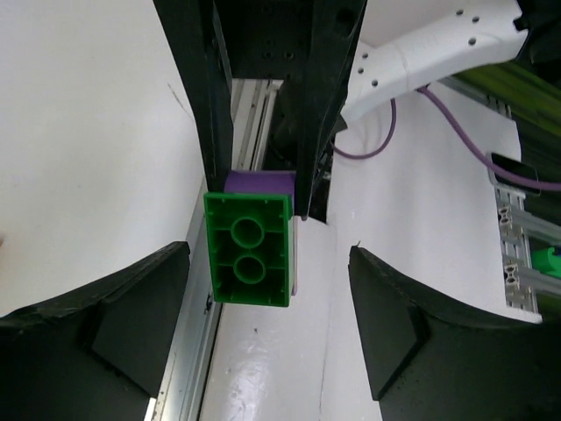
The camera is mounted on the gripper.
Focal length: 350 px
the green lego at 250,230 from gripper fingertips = 0.017 meters
